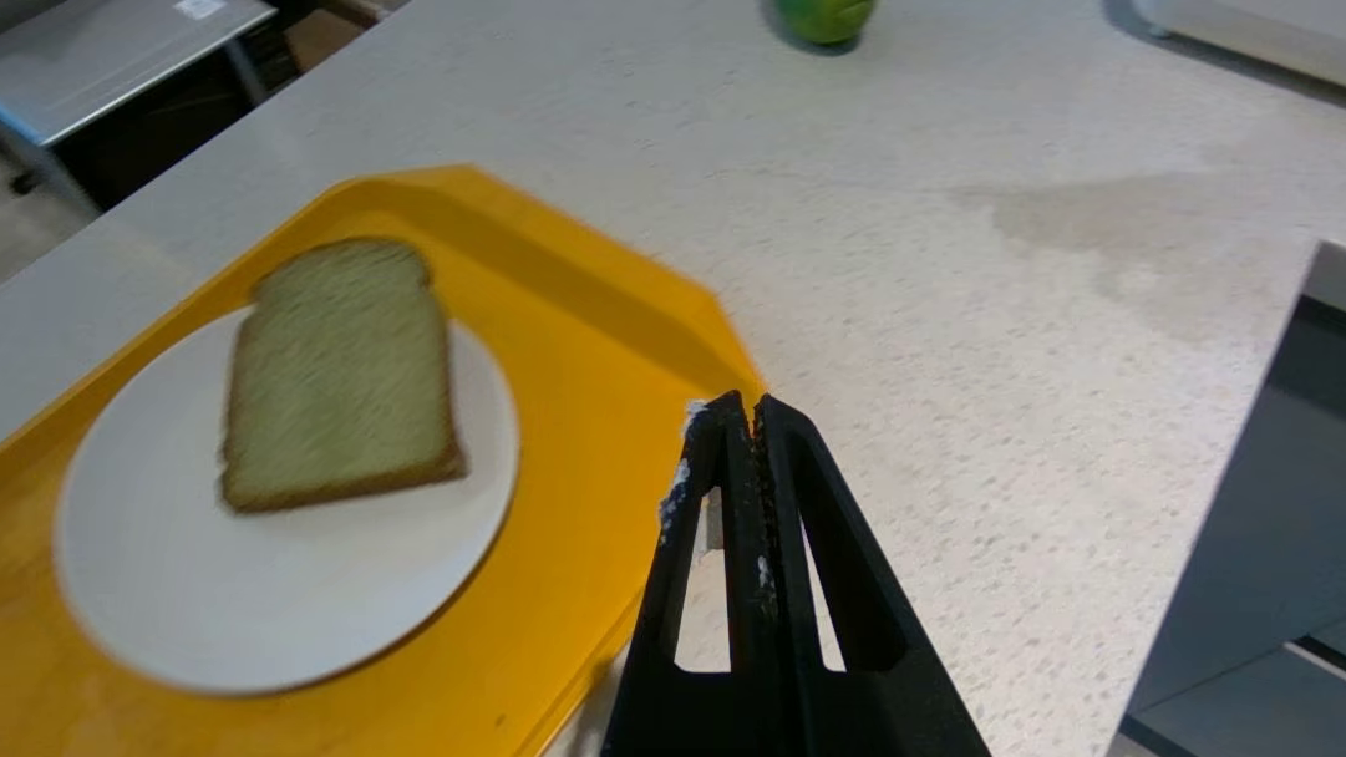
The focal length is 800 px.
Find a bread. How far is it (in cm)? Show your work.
Location: (340, 370)
Endpoints: (230, 384), (451, 358)
Span in pixels = √((451 − 230)² + (384 − 358)²) = 223 px
True span ≈ 10.7 cm
Distance from the camera = focal length × true span ÷ span in pixels = 800 × 10.7 ÷ 223 = 38.4 cm
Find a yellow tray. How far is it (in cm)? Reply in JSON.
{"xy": [575, 311], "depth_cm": 43.2}
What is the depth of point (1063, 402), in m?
0.40
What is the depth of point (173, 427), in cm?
38.9
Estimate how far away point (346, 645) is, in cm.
33.3
